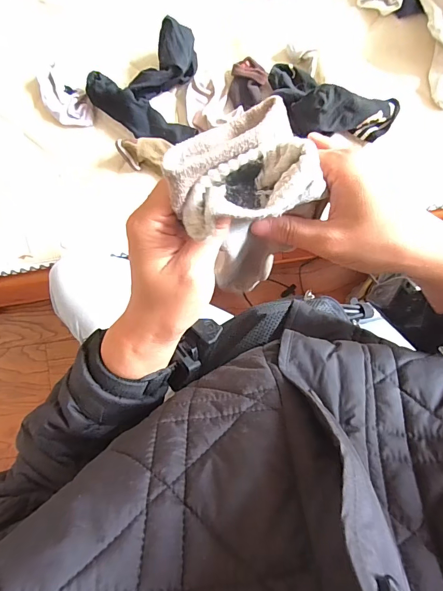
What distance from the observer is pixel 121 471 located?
180 mm

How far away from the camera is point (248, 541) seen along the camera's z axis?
14.9cm

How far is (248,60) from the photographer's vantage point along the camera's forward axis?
0.582m

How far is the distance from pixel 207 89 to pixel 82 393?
527 millimetres

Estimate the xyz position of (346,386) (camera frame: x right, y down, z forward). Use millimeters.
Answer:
(81, 59, 238)

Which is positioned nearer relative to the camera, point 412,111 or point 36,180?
point 412,111

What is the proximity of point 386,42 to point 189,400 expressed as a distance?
2.057ft

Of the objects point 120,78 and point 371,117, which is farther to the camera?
point 120,78

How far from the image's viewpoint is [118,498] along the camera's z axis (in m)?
0.166

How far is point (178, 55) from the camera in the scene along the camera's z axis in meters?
0.566

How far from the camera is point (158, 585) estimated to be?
0.143 meters

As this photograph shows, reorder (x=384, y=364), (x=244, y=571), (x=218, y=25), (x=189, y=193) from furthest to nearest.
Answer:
(x=218, y=25), (x=384, y=364), (x=189, y=193), (x=244, y=571)

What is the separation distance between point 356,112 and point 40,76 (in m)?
0.526

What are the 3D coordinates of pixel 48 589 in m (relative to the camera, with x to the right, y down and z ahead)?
(-0.065, 0.110, 0.138)

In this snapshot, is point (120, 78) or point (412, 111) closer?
point (412, 111)

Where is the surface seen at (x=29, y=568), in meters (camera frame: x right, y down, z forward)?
(-0.075, 0.107, 0.144)

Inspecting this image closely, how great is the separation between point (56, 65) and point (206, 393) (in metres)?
0.656

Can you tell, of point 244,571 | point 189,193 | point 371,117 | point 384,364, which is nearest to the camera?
point 244,571

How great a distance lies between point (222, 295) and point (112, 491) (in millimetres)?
774

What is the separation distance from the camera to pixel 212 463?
0.587ft

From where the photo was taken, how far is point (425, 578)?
6.02 inches

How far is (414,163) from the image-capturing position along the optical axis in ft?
1.878

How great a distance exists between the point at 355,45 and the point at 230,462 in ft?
2.143
